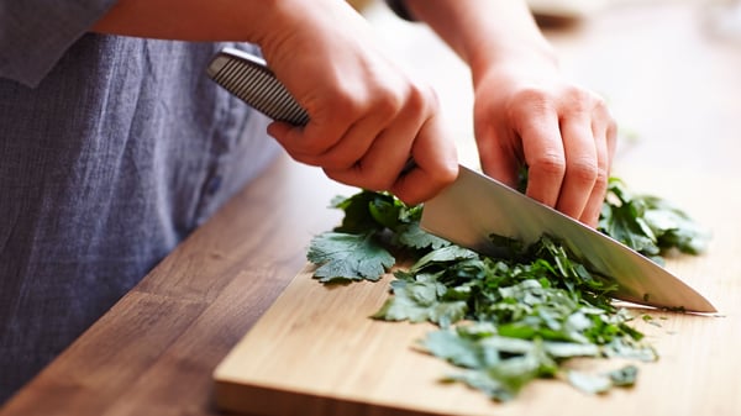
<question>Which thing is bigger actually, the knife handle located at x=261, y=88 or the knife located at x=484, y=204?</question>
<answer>knife</answer>
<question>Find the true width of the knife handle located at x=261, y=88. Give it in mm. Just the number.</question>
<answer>21</answer>
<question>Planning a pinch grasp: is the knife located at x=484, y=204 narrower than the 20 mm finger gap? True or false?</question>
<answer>False</answer>
